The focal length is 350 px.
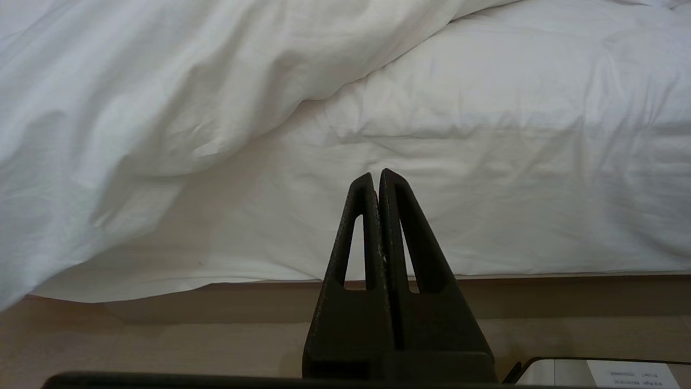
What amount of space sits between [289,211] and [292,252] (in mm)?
72

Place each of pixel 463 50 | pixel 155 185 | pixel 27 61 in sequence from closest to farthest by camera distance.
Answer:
pixel 27 61, pixel 155 185, pixel 463 50

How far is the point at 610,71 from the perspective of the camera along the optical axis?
0.363 m

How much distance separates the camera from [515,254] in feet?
1.488

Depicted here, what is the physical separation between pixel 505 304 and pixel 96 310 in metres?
0.897

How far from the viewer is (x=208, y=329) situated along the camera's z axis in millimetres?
749

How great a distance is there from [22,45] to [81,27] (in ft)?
0.135

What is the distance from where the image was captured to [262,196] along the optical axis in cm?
41.2

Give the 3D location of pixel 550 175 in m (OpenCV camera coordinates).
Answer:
(0.221, -0.026, 0.378)

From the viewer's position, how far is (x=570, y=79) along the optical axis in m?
0.359

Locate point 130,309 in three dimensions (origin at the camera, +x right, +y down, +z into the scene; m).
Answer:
(-0.460, 0.234, 0.741)

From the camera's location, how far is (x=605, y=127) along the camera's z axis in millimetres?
348

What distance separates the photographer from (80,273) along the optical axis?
441mm

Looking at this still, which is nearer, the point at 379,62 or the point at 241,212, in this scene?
the point at 379,62

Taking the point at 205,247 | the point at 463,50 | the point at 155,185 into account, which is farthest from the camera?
the point at 205,247

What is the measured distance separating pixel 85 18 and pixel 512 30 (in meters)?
0.424

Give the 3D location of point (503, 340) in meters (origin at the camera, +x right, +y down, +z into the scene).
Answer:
(0.324, 0.290, 0.721)

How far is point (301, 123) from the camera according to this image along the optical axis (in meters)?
0.353

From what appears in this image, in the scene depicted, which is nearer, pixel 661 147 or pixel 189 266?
pixel 661 147

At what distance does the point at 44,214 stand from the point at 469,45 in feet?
1.388

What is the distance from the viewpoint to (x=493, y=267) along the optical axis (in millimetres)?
469

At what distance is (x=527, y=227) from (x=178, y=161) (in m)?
0.390

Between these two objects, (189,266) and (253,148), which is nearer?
(253,148)
